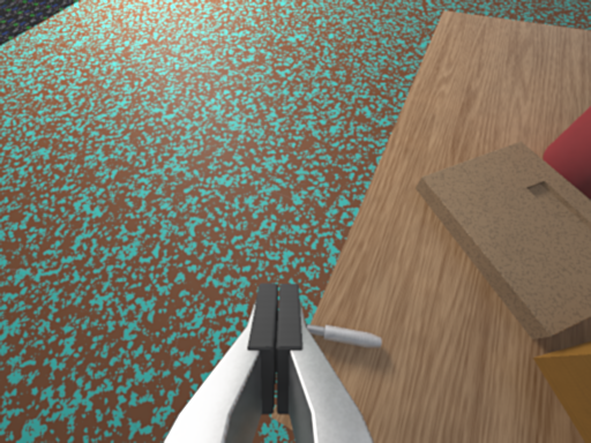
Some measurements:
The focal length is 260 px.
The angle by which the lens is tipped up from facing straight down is 30 degrees.
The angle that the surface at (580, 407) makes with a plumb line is 0 degrees.
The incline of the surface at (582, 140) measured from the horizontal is 90 degrees.
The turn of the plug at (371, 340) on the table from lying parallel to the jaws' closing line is 11 degrees.
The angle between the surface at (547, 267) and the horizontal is 0 degrees.
